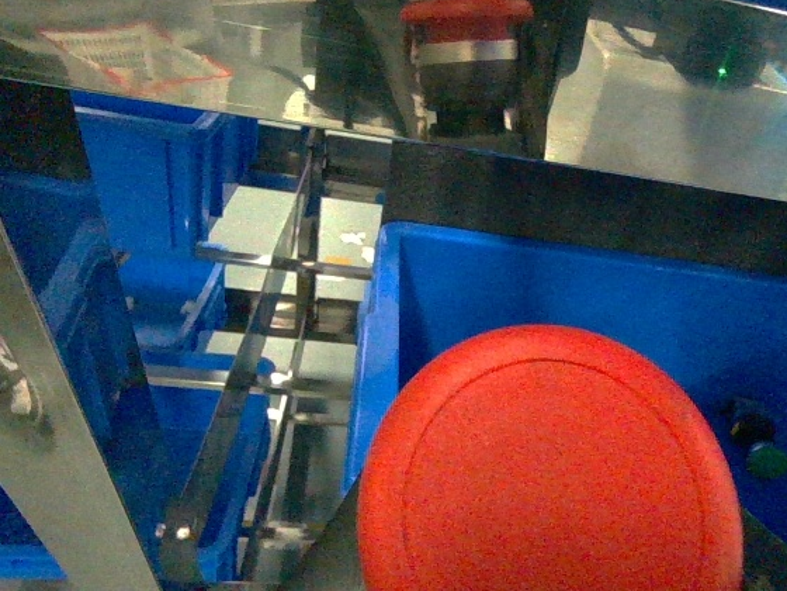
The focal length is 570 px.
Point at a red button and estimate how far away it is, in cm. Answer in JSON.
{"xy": [548, 465], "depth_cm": 6.4}
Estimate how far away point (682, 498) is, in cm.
6.4
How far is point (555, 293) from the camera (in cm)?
48.5
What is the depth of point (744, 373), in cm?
55.5
